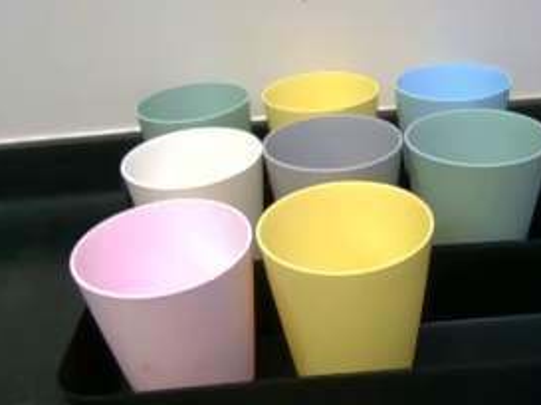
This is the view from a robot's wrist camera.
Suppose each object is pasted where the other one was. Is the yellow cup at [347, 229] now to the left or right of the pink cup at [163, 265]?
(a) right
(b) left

(b)

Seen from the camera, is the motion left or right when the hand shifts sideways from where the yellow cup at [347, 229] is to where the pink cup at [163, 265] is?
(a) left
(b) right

(a)

